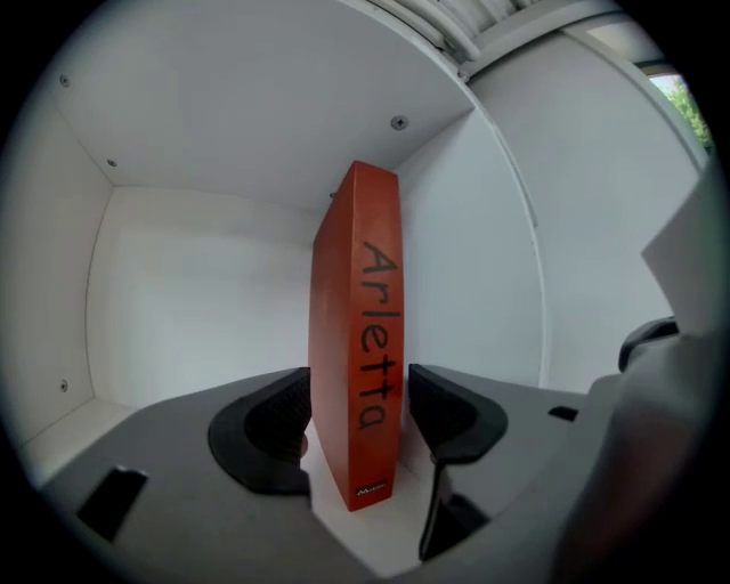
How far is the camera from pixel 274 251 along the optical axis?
0.213 m

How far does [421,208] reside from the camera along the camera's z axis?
128mm

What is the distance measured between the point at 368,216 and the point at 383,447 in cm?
14.0

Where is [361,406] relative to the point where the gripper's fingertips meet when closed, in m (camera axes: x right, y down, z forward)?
(-0.010, 0.014, -0.022)

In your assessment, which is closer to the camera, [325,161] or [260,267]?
[325,161]

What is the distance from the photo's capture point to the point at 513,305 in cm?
7.3

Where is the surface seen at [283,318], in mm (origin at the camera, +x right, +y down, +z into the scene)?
(-107, 39, 212)

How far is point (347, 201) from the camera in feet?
0.342

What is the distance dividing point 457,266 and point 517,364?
0.218 ft

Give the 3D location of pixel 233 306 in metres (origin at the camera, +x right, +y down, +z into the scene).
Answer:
(-0.159, 0.020, 0.179)

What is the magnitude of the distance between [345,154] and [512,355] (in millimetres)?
212

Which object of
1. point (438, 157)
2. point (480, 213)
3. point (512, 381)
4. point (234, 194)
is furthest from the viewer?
point (234, 194)

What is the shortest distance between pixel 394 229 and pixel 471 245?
0.170ft

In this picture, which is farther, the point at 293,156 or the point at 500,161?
the point at 293,156

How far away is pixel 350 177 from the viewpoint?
108 mm

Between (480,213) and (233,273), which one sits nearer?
(480,213)

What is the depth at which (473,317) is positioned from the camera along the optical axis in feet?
0.299

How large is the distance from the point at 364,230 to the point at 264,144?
150 mm

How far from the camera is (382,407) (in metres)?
0.088

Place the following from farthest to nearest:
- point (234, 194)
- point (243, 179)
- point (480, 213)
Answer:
point (234, 194) > point (243, 179) > point (480, 213)

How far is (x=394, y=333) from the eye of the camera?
0.101 meters

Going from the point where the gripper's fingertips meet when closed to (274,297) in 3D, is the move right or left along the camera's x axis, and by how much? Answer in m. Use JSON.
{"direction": "left", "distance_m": 0.125}

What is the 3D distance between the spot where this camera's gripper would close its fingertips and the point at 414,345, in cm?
3.6

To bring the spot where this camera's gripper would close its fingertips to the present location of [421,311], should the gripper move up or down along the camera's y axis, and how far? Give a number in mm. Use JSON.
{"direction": "up", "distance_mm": 37}

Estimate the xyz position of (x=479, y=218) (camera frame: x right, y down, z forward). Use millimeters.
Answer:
(70, -44, 90)

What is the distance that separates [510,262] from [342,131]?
0.546 feet

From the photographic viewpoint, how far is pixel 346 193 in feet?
0.353
